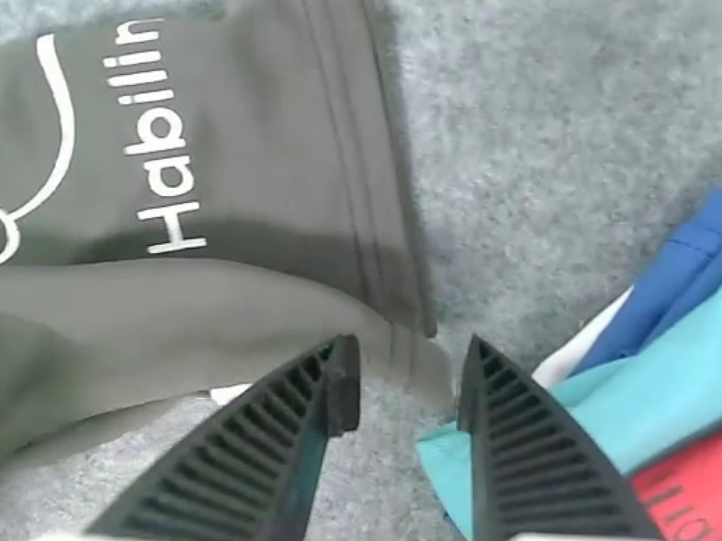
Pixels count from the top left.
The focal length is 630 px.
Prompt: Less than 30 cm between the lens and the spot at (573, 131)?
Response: yes

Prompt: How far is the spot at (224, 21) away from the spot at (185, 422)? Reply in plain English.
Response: About 14.6 cm.

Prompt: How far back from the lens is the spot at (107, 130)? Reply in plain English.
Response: The spot at (107, 130) sits about 21.8 cm away.

